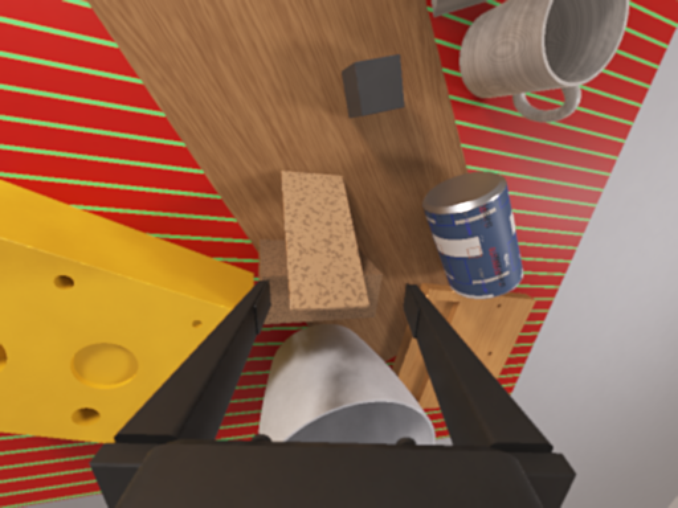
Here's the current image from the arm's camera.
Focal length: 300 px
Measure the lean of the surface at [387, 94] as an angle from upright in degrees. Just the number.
90

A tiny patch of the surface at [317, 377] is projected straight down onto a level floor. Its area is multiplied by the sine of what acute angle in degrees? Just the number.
7

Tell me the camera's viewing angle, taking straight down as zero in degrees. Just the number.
27

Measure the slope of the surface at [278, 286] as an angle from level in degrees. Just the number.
0

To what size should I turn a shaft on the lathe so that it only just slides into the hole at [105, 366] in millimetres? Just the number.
40

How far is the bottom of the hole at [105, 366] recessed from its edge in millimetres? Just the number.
4

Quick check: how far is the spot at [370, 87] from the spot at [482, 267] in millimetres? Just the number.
184

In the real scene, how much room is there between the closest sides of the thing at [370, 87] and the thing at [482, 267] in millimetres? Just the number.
87

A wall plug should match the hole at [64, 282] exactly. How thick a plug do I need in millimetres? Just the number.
10

